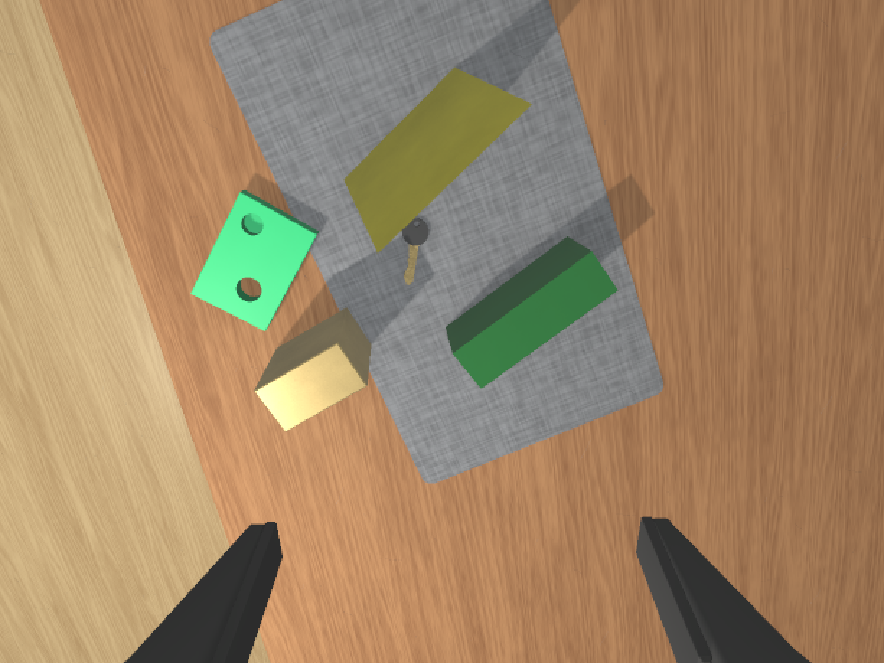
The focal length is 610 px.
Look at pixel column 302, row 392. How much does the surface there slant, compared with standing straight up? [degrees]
90 degrees

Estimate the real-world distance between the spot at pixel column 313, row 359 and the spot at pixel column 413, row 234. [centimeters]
12.9 cm

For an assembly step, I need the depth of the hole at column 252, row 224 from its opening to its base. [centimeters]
1.0 cm

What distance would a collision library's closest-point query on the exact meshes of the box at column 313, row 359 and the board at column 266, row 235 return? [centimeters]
1.9 cm

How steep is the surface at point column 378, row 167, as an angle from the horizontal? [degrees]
74 degrees

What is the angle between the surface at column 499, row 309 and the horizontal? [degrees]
89 degrees

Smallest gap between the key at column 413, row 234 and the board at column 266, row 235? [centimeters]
6.3 cm

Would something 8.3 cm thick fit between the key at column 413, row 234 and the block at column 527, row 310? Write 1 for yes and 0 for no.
0

